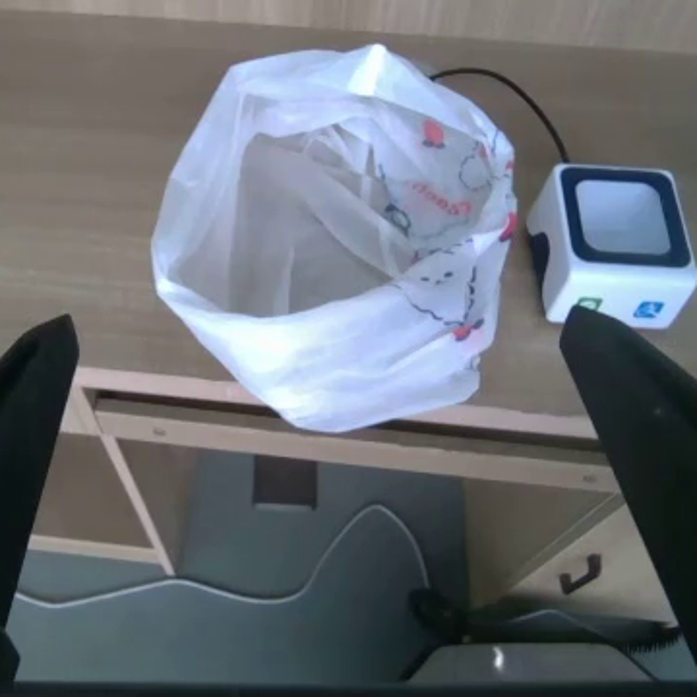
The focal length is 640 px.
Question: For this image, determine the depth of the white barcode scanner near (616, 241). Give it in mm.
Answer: Around 469 mm.

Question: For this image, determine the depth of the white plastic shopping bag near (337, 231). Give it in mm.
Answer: Around 534 mm.

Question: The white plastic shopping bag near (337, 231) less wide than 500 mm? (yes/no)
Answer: Yes.

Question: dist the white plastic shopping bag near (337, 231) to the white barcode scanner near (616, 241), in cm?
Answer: Around 20.8 cm.

